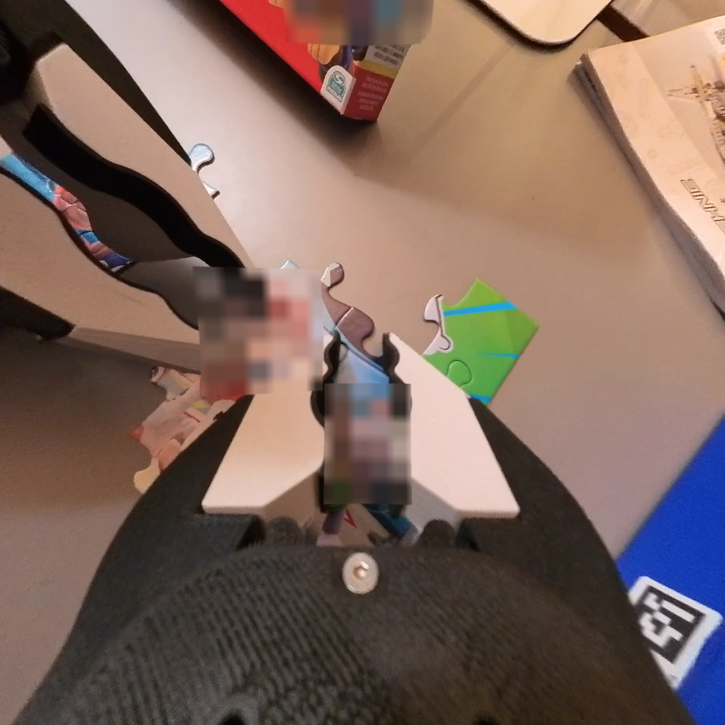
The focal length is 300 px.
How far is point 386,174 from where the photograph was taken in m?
0.18

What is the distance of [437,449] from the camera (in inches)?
3.01

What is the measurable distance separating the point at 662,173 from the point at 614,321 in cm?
10.4

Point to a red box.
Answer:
[314,59]

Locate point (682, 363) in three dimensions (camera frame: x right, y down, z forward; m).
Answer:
(0.186, 0.001, 0.177)

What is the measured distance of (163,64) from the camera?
17.7 centimetres

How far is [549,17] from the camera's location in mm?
206

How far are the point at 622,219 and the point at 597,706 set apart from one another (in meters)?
0.24

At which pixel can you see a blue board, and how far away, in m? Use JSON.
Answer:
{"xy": [686, 549], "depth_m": 0.133}

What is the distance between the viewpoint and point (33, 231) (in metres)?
0.08

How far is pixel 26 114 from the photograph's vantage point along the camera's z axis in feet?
0.28

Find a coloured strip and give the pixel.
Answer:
(78, 212)

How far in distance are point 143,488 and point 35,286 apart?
0.333 feet

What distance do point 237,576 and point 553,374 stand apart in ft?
0.58

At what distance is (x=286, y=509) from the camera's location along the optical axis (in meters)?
0.07

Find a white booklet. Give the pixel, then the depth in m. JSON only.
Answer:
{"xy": [667, 157], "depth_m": 0.193}

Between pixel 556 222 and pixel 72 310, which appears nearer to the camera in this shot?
pixel 72 310

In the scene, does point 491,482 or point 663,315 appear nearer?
point 491,482

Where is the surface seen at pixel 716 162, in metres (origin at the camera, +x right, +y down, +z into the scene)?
(0.226, -0.128, 0.195)

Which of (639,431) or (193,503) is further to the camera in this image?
(639,431)

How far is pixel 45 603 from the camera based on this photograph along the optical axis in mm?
129
